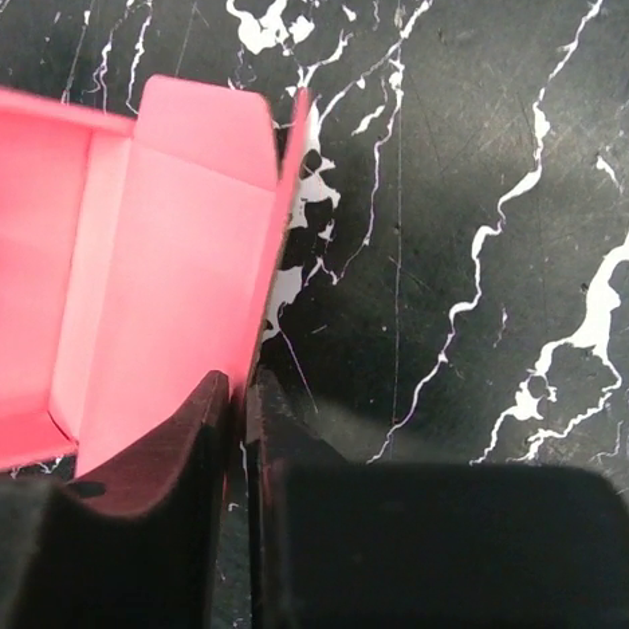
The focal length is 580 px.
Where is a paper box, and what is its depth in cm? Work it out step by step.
Pixel: (82, 223)
Edges: (47, 458), (71, 106)
Size in the image = sqrt((71 - 47)^2 + (458 - 106)^2) = 353 px
Real size ≈ 12.4 cm
Distance = focal length * real size / size in the image = 580 * 12.4 / 353 = 20.4 cm
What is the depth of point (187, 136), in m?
0.169
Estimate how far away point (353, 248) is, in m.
0.189
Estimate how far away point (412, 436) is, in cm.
19.5
